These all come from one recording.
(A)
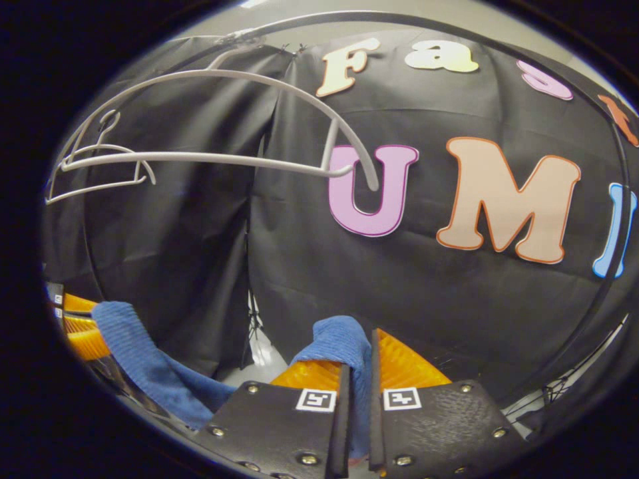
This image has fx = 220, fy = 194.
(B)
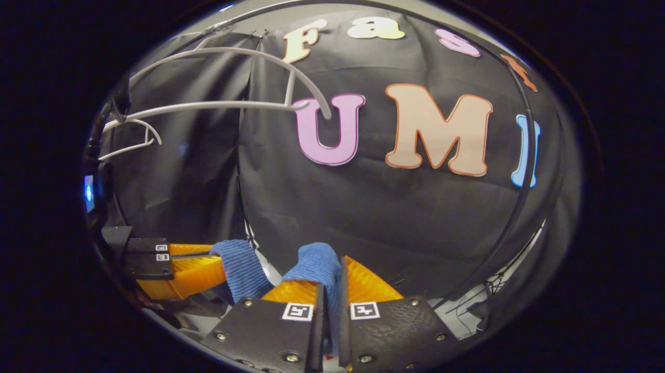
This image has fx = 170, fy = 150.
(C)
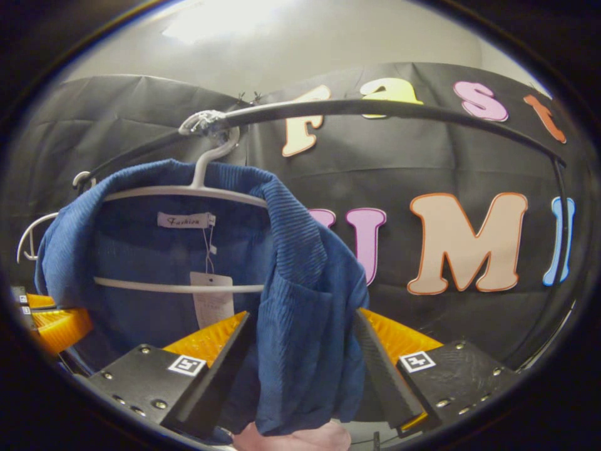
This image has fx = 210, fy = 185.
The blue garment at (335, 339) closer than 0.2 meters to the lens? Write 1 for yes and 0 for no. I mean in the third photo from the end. 1
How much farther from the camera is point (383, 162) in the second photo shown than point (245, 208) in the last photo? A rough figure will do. 0.31 meters
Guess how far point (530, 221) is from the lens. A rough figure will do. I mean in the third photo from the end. 0.28 meters
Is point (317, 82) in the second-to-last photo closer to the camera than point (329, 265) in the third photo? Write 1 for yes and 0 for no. 0
